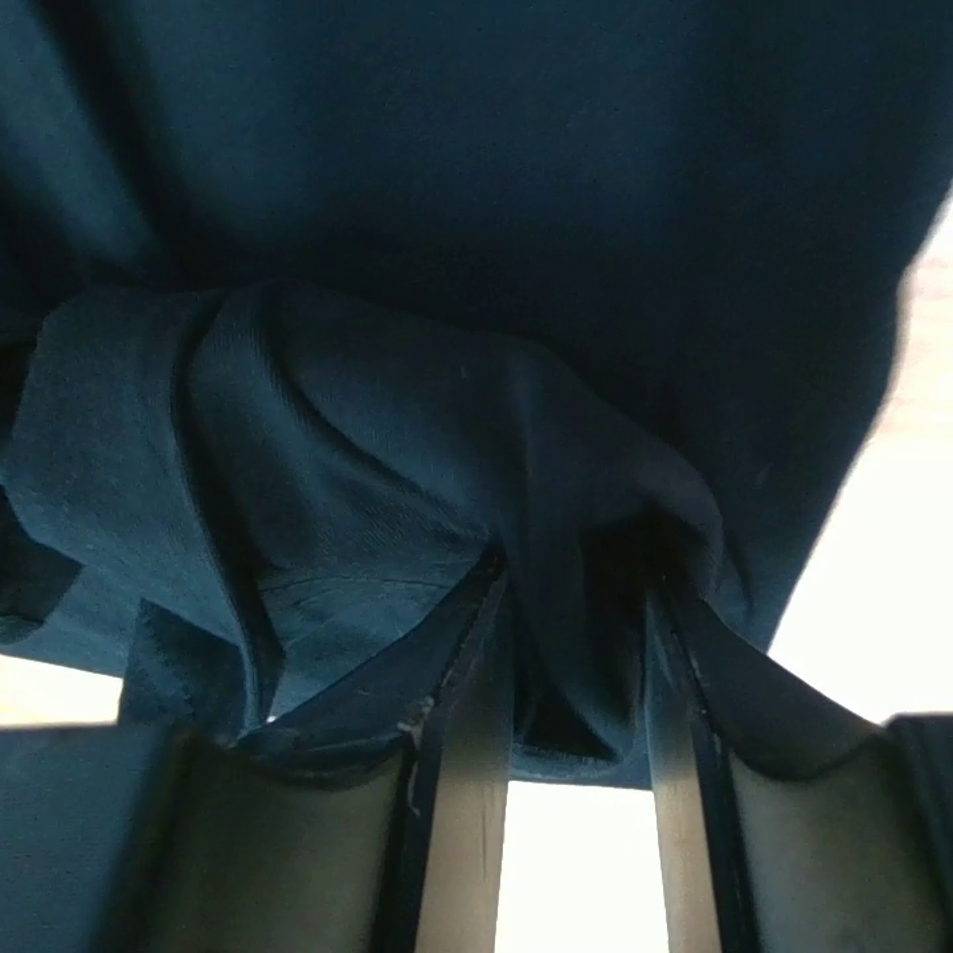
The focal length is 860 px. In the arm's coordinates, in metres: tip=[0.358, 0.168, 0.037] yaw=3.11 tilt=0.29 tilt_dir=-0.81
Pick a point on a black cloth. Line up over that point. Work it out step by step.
Black cloth: at (272, 299)
Going straight down, the gripper lands at: (578, 571)
Error right in the image: about -0.052 m
Error up in the image: about 0.043 m
Image right, in the arm's axes = (cos(yaw), sin(yaw)) = (cos(3.11), sin(3.11)) = (-1.000, 0.032)
Image up, in the arm's axes = (-sin(yaw), cos(yaw)) = (-0.032, -1.000)
Move = error right * image right + error up * image up = -0.052 * (-1.000, 0.032) + 0.043 * (-0.032, -1.000) = (0.051, -0.045) m
New position = tip + move = (0.358, 0.168) + (0.051, -0.045) = (0.409, 0.123) m
Distance to move = sqrt(0.051^2 + (-0.045)^2) = 0.068 m
Already lined up (within 0.02 m)? 0.068 >= 0.02, so no
